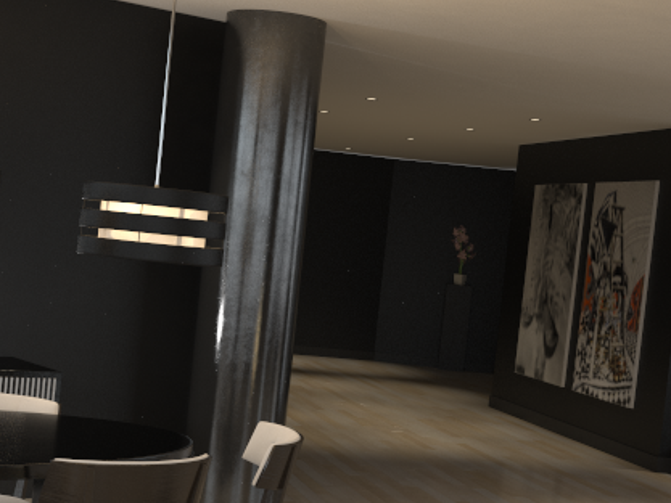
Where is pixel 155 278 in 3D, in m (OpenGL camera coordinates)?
(-1.02, -0.16, -7.99)

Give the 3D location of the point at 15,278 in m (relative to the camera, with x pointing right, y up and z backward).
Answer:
(-1.70, -0.15, -7.49)

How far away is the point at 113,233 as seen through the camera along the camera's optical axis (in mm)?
5067

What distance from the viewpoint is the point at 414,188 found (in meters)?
19.1

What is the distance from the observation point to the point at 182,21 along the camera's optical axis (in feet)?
26.2

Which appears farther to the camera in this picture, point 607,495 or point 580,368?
point 580,368

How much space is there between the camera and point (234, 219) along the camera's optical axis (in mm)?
7624

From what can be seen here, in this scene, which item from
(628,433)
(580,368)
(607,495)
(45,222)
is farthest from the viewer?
(580,368)

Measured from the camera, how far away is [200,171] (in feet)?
26.6

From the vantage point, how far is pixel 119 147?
7.81 m

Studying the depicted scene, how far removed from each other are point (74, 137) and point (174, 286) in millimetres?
1041

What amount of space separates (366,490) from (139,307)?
6.66 ft

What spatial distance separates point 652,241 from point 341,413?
3194mm

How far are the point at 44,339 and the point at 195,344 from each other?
822 mm

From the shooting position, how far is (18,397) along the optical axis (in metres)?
5.67

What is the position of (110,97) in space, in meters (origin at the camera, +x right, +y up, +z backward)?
(-1.23, 0.84, -7.75)

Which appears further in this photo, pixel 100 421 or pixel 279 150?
pixel 279 150

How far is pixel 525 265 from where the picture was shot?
1426cm

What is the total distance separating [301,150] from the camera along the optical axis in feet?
25.3

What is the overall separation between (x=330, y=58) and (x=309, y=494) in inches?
112

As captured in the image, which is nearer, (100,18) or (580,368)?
(100,18)

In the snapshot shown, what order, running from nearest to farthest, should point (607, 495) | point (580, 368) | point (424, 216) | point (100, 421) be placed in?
point (100, 421), point (607, 495), point (580, 368), point (424, 216)

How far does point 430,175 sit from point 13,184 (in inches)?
473
